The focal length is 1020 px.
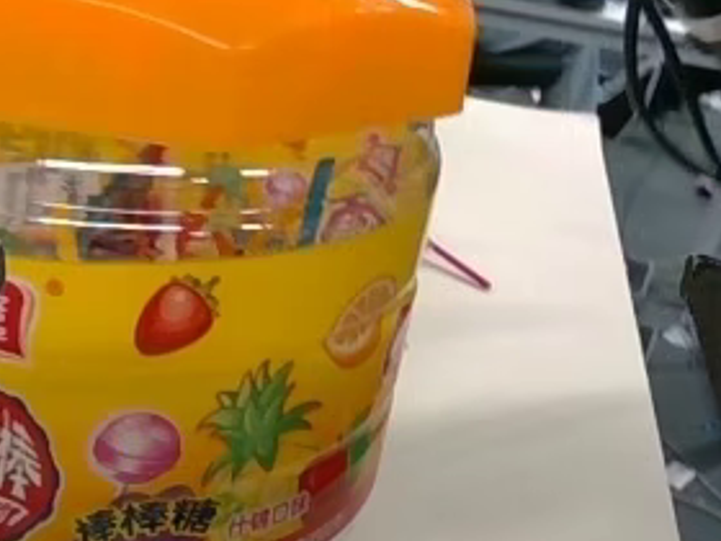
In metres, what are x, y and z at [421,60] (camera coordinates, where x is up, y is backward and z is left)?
(0.034, -0.162, -0.009)

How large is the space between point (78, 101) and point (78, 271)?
26 mm

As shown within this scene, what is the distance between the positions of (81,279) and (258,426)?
0.134 feet

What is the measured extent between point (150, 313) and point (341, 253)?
0.106 ft

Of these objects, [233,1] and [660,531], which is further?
[660,531]

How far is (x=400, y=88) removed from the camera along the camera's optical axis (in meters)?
0.160

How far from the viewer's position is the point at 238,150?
5.63 inches

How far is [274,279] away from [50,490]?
0.161 ft

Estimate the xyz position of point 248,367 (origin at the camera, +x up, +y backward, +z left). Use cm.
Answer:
(-1.5, -16.0, 1.8)

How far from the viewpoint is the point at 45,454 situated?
156mm

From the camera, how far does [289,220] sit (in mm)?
154

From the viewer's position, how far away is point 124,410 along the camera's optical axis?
15.5 centimetres

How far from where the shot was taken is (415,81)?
0.163 metres

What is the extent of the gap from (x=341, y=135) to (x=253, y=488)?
6.2 centimetres

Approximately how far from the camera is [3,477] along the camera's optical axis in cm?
15.7

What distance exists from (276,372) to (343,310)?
0.015 meters

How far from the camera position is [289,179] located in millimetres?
152

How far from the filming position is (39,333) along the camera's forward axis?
0.146m

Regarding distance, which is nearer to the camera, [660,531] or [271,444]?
[271,444]

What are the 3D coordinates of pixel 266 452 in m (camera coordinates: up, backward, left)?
(-0.030, -0.171, 0.016)
